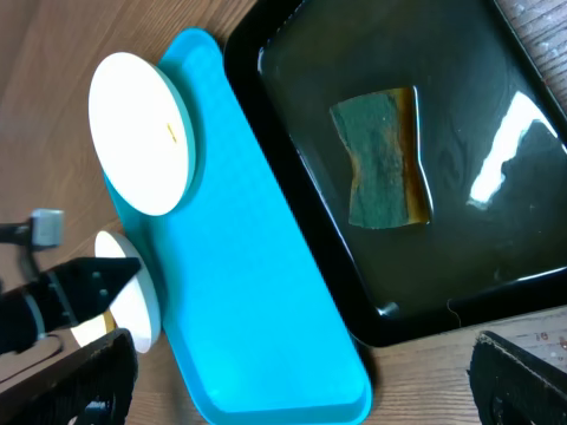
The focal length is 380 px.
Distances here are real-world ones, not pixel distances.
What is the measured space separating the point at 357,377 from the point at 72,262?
309 millimetres

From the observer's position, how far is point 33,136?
0.766 meters

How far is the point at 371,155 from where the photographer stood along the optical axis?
25.9cm

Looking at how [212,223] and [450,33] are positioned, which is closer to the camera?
[450,33]

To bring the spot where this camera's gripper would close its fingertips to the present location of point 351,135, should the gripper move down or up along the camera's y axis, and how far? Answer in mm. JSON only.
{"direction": "up", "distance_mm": 89}

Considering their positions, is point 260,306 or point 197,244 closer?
point 260,306

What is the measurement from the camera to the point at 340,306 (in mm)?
301

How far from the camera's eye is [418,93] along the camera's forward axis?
0.255 metres

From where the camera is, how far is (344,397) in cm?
35.6

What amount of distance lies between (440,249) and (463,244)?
17mm

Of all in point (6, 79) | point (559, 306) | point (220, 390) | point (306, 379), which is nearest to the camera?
point (559, 306)

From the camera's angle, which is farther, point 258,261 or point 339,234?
point 258,261

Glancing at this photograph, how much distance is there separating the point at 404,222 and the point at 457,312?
0.075 m

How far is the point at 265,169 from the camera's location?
36.8cm

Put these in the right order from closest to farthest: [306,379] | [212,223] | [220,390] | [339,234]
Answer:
[339,234] < [306,379] < [212,223] < [220,390]

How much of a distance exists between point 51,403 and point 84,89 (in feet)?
2.035

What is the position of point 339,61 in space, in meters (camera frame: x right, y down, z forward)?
(0.043, -0.115, 0.290)

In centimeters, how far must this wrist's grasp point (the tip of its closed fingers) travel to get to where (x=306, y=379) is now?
32.1

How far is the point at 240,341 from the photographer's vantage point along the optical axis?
445mm

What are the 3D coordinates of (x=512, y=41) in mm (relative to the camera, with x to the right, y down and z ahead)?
(133, -99, 215)

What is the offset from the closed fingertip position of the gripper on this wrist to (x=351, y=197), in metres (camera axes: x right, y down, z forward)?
(0.046, -0.045, 0.184)

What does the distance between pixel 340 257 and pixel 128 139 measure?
0.333 metres

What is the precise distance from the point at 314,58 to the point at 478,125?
0.138m

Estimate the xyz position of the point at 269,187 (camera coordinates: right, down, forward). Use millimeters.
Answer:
(-12, -24, 367)

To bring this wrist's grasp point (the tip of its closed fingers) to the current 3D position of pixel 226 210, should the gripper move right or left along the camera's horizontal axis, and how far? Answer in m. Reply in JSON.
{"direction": "left", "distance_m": 0.065}

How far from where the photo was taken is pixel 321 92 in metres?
0.305

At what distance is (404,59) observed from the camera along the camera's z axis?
25.7 cm
